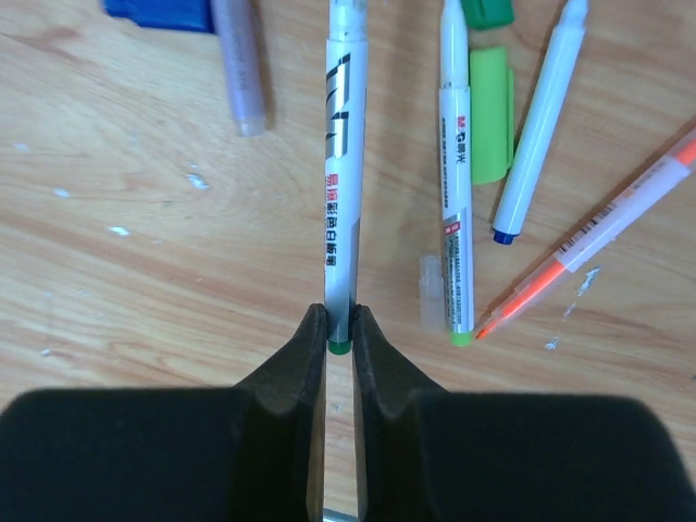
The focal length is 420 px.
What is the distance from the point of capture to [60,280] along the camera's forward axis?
18.8cm

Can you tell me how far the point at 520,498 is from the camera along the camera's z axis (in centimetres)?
2.9

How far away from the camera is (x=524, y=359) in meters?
0.18

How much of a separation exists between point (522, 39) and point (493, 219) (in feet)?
0.20

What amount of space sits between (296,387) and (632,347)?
16.6cm

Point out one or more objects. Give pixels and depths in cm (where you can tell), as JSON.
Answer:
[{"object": "blue-tipped pen", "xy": [538, 131], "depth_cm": 13.7}, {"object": "dark green cap", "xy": [487, 11]}, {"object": "small clear cap", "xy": [432, 288]}, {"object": "light green cap", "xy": [492, 131], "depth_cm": 13.7}, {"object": "orange pen", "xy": [609, 228], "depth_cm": 14.8}, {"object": "blue cap", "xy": [158, 11]}]

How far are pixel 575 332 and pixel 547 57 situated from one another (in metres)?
0.11

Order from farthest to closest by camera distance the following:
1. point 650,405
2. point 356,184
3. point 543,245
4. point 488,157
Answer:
point 650,405, point 543,245, point 488,157, point 356,184

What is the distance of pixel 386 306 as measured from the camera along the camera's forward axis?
179mm

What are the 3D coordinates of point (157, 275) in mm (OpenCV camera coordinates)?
(-81, 8, 182)

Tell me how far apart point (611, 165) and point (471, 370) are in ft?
0.33

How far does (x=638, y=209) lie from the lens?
0.14 m

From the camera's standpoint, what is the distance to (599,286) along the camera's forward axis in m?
0.17

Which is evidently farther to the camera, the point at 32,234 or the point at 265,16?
the point at 32,234

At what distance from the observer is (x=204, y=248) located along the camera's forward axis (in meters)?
0.17

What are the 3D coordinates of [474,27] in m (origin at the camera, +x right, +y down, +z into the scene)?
(0.039, -0.070, 0.127)

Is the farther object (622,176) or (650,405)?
(650,405)

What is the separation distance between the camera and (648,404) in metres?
0.19
